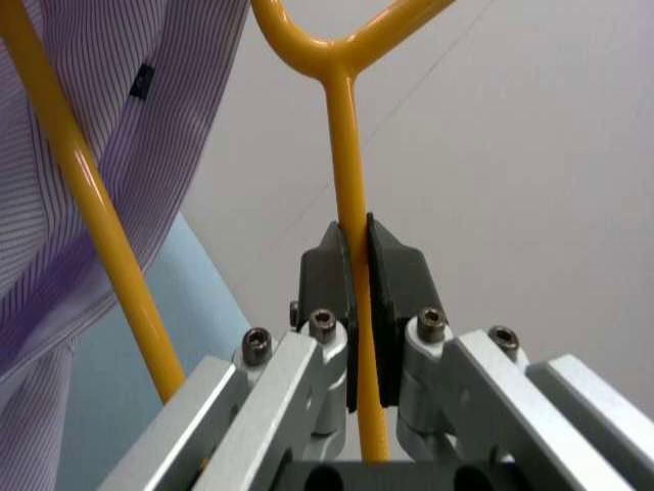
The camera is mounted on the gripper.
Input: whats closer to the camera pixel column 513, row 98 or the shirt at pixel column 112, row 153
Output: the shirt at pixel column 112, row 153
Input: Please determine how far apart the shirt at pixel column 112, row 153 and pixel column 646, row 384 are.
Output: roughly 78.8 centimeters
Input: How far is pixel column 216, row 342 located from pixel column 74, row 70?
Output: roughly 44.3 centimeters
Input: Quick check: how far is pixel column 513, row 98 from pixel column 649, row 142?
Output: roughly 24.6 centimeters
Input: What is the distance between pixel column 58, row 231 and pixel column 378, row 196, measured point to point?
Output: roughly 51.7 centimeters
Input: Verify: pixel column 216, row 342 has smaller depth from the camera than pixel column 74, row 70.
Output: no
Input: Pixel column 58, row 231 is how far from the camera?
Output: roughly 14.3 centimeters
